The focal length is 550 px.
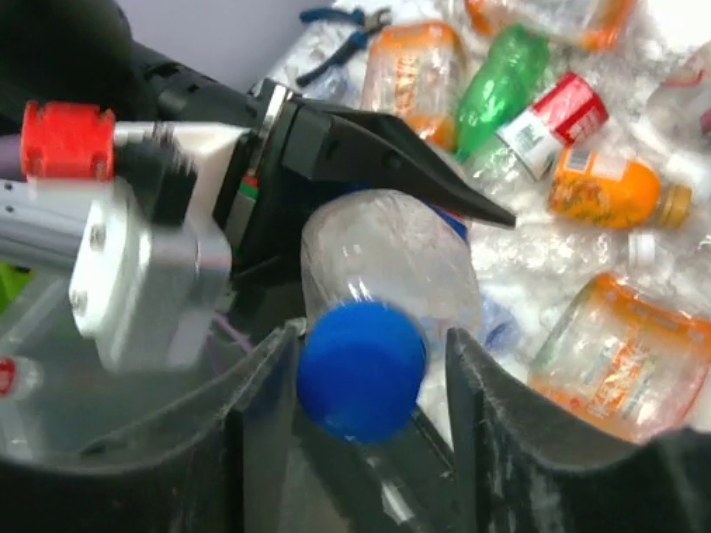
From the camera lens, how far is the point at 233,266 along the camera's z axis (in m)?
0.20

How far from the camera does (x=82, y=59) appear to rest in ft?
0.62

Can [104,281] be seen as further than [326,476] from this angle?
No

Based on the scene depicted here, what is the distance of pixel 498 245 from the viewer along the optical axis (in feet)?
1.83

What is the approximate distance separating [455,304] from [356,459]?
445mm

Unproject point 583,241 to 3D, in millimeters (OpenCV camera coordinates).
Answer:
(219, -24, 513)

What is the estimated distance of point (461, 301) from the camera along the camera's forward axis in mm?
179

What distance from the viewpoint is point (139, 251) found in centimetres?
13.7

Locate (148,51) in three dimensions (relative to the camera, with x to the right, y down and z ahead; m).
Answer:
(-0.085, -0.089, 0.232)

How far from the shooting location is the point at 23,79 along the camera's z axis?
0.18 metres

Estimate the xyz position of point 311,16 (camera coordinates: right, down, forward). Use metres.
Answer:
(-0.060, -0.341, 0.753)

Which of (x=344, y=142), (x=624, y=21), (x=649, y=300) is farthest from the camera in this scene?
(x=624, y=21)

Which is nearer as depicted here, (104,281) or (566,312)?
(104,281)

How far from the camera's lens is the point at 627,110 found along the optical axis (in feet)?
1.71

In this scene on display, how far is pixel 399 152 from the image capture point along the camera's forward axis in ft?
0.68

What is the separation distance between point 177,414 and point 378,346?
5.1cm

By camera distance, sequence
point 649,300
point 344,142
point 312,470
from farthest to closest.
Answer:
point 312,470
point 649,300
point 344,142

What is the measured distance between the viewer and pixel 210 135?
0.18 metres

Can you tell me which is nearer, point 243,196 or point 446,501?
point 243,196

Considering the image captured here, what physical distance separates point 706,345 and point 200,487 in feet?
1.43

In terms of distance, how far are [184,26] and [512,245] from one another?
502 millimetres

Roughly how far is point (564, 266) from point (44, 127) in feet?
1.55

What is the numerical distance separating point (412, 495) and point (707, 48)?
0.50 metres
